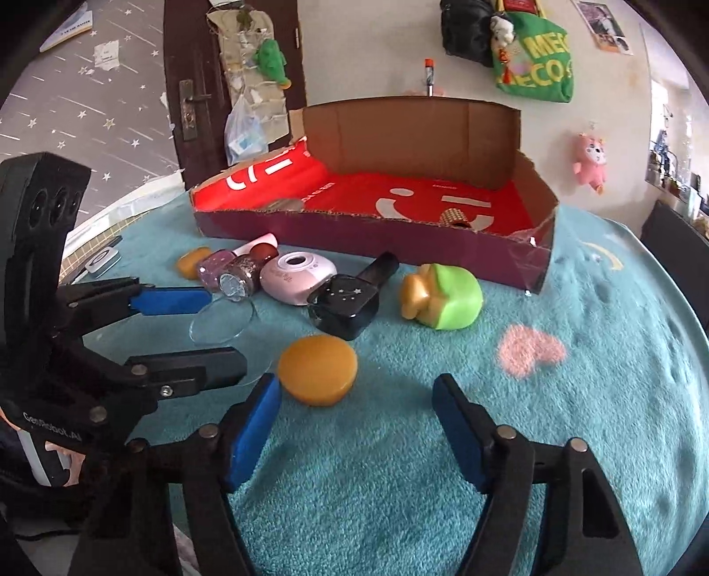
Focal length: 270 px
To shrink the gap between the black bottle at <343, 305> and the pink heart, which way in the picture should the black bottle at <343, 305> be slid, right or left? right
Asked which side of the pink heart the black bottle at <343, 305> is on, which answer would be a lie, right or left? right
